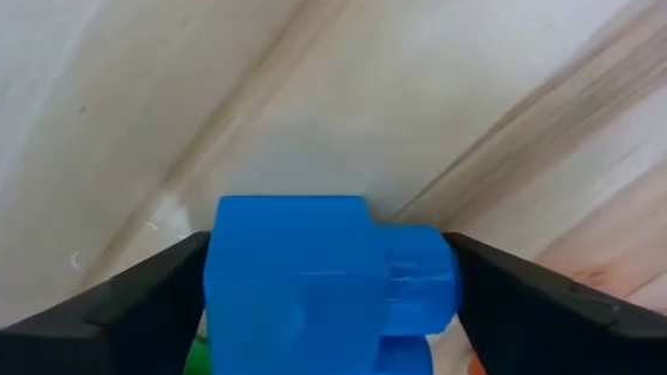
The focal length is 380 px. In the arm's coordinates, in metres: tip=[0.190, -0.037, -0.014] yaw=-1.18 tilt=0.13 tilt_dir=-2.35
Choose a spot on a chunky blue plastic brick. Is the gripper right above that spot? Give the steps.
Chunky blue plastic brick: pixel (307, 289)
Going straight down, the gripper lands at: (327, 247)
Gap right in the picture ≈ -0.009 m
Gap up in the picture ≈ 0.012 m, after correcting for the viewing angle (in raw pixels, the point is below the landing spot)
Picture right, in the arm's axes = (cos(yaw), sin(yaw)) = (cos(-1.18), sin(-1.18)) = (0.381, -0.925)
Picture up, in the arm's axes = (-sin(yaw), cos(yaw)) = (0.925, 0.381)
Move = gap right × picture right + gap up × picture up = -0.009 × (0.381, -0.925) + 0.012 × (0.925, 0.381) = (0.008, 0.013) m
Target = tip + move = (0.190, -0.037) + (0.008, 0.013) = (0.198, -0.024) m
Length of the move = √(0.008² + 0.013²) = 0.015 m
Lined up (within 0.02 m)? 0.015 < 0.02, so yes
